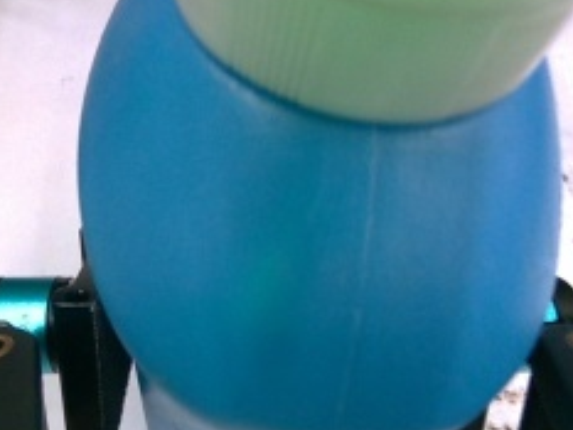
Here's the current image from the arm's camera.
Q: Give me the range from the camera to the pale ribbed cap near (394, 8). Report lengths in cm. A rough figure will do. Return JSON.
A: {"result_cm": 5}
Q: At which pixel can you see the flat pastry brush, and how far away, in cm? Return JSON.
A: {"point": null, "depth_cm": null}
